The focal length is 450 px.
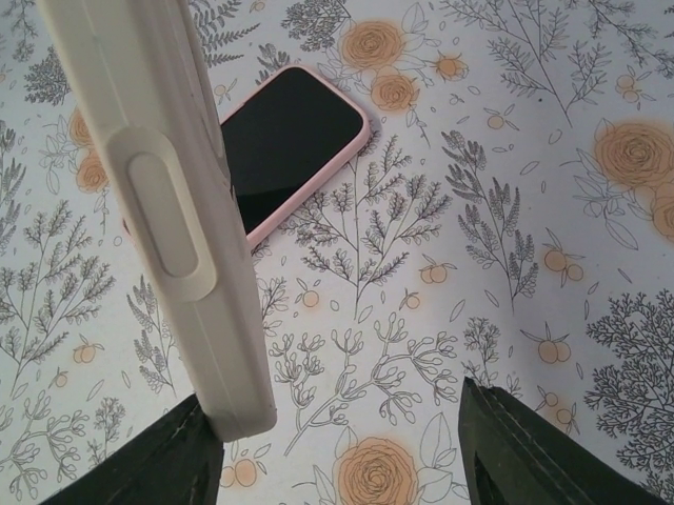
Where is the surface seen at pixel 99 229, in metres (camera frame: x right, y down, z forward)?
(-0.150, -0.014, 0.285)

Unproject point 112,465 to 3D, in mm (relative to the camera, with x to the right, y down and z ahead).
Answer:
(-32, 30, 64)

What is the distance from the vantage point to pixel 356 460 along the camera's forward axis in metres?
0.22

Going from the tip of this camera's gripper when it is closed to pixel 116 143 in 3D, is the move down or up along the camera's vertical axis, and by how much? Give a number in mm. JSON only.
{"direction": "up", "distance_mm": 49}

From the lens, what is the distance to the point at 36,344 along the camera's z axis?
0.27 meters

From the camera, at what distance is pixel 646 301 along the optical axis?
22.0cm

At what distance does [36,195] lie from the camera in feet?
0.99

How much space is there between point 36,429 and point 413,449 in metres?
0.21

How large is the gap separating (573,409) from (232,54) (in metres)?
0.30

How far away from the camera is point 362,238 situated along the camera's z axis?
0.26 meters

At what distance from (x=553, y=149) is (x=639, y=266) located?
0.253 ft

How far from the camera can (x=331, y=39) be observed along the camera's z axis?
304mm

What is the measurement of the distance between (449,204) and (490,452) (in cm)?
18.6

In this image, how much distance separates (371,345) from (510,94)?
0.558 feet

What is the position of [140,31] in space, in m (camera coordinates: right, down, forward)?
(-0.024, -0.027, 0.055)

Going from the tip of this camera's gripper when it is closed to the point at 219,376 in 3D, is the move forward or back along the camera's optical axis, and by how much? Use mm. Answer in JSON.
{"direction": "back", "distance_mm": 18}

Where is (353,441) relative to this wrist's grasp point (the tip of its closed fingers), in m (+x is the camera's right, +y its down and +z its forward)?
(0.005, 0.058, 0.126)

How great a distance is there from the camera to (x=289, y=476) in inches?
8.70

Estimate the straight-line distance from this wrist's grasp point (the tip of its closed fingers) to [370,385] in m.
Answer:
0.14

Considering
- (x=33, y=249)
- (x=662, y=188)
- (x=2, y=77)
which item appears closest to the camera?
(x=662, y=188)

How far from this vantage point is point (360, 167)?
26.9 centimetres

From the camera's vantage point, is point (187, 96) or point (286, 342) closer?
point (187, 96)

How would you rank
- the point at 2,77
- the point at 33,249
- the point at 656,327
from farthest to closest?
the point at 2,77
the point at 33,249
the point at 656,327

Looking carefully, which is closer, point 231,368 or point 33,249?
point 231,368

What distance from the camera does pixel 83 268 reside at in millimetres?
278

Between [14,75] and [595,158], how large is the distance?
407mm
